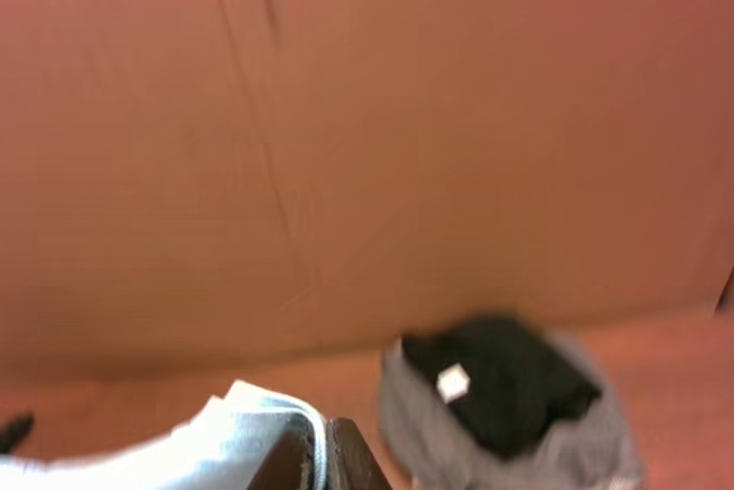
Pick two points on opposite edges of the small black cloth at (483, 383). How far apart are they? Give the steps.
True size ≈ 15.5 cm
Opposite edges: (452, 411), (538, 337)
Size in the image = √((538 − 452)² + (411 − 337)²) = 113 px
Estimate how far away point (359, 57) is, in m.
0.532
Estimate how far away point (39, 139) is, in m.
0.579
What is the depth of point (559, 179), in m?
0.638
